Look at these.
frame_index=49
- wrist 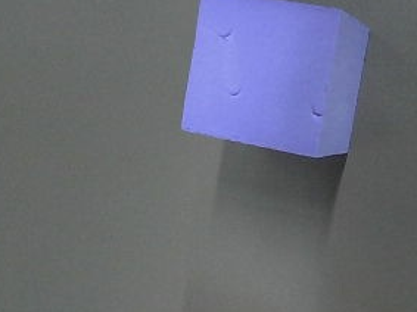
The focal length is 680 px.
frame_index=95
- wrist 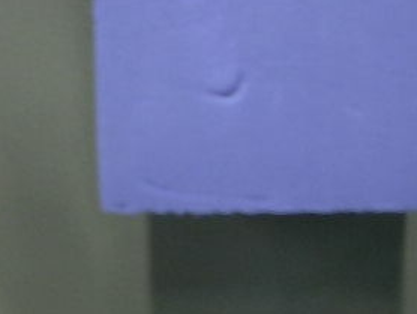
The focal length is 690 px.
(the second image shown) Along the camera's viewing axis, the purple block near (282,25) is 0.11 m out.
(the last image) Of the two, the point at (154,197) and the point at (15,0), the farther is the point at (15,0).
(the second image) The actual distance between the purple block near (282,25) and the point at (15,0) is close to 0.09 m.
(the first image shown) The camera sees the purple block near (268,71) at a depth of 0.28 m.
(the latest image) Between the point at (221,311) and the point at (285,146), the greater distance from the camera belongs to the point at (221,311).
